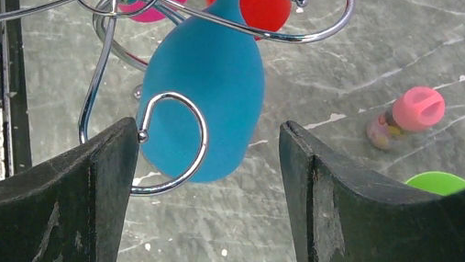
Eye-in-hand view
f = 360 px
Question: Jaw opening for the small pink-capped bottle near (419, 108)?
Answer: 1.5 inches

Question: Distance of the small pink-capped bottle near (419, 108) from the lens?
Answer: 14.1 inches

